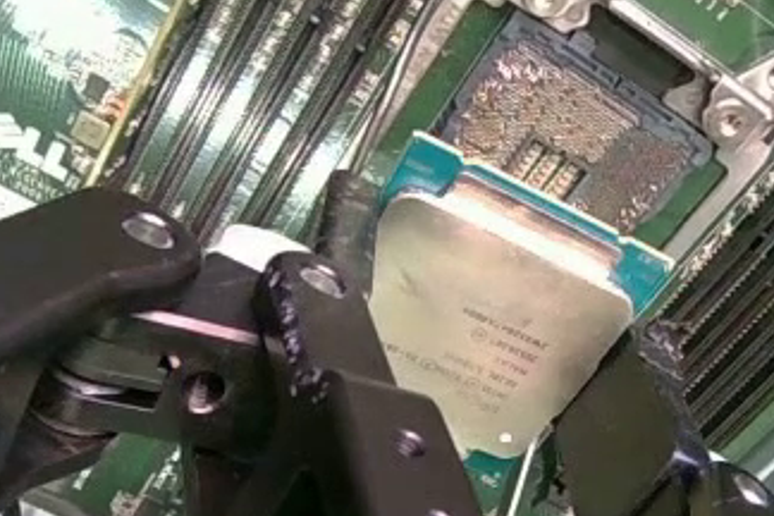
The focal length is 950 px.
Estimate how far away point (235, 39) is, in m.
0.19
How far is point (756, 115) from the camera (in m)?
0.19
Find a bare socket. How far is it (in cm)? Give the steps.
Location: (581, 118)
Edge pixels: (473, 69), (669, 198)
Size in pixels = sqrt((669 - 473)^2 + (198 - 69)^2) = 235 px
Actual size ≈ 5.0 cm
Depth = focal length * actual size / size in pixels = 950 * 5.0 / 235 = 20.2 cm
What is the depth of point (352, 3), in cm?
18.3
